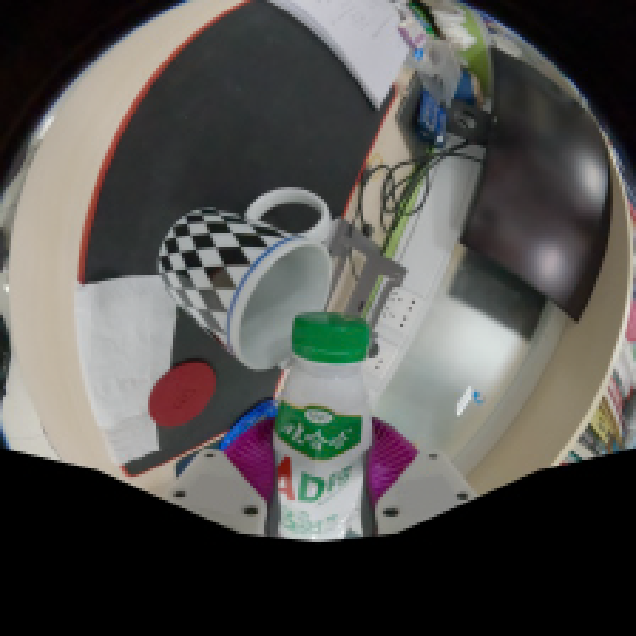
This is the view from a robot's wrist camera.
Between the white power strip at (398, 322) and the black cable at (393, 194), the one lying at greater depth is the white power strip.
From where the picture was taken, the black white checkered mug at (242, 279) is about 100 mm away.
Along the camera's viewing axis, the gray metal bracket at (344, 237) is 328 mm out.
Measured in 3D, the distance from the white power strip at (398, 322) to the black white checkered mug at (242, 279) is 458 mm.
